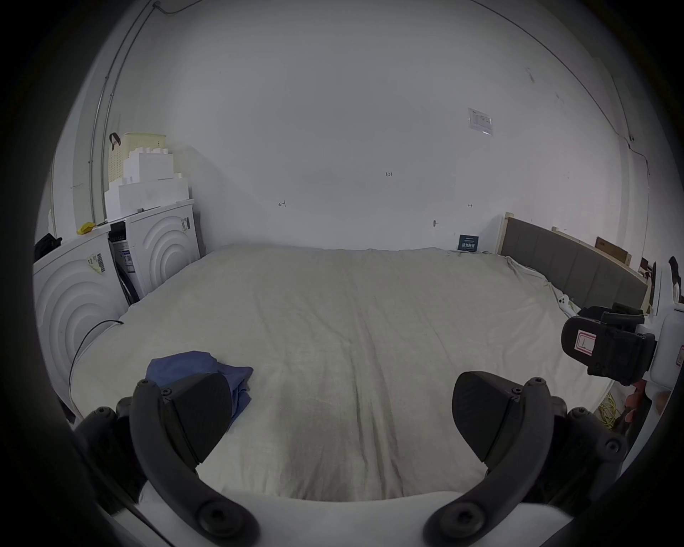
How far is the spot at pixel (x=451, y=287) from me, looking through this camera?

75.6 centimetres

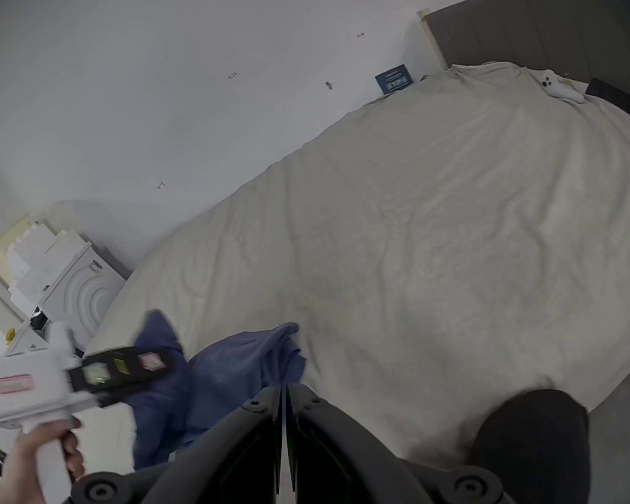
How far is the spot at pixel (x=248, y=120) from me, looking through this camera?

108.9 centimetres

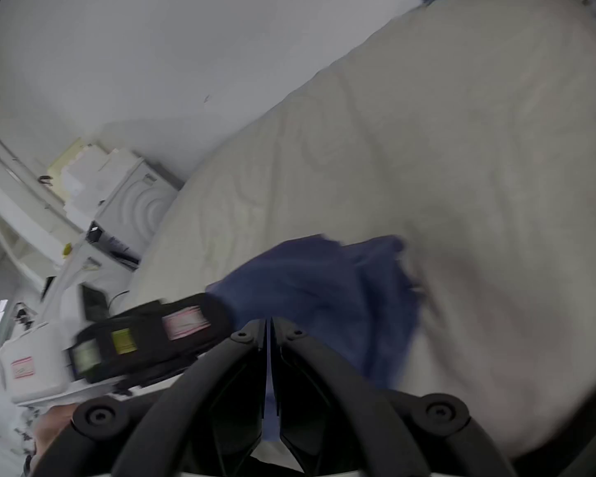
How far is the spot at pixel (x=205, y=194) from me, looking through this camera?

77.1 centimetres

